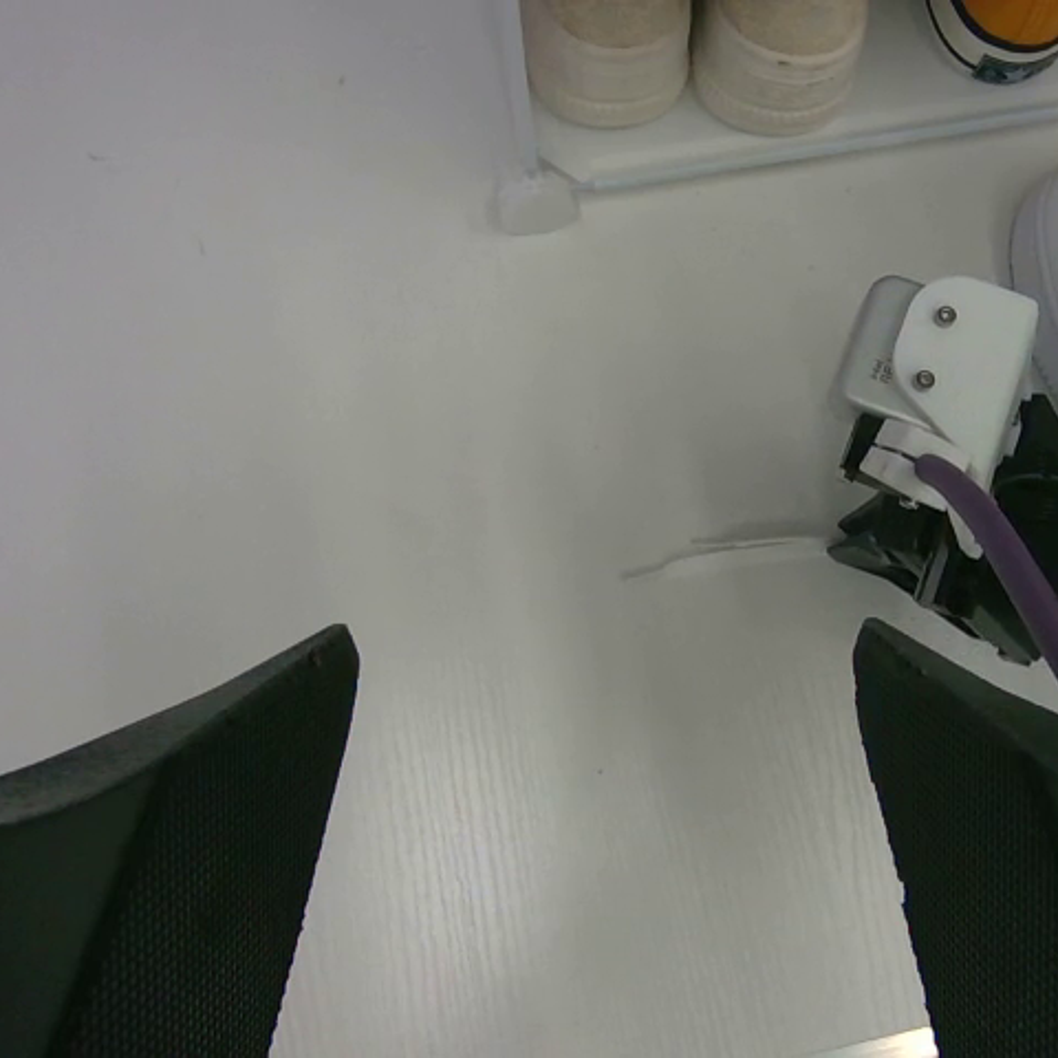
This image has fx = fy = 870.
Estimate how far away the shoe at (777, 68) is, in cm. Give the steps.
True size ≈ 7.3 cm
Edges: (695, 68), (854, 68)
Size in pixels = 854 - 695 = 159 px
Distance = focal length × true size / size in pixels = 870 × 7.3 / 159 = 39.9 cm
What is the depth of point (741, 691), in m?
0.38
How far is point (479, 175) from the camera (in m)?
0.43
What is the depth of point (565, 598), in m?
0.39
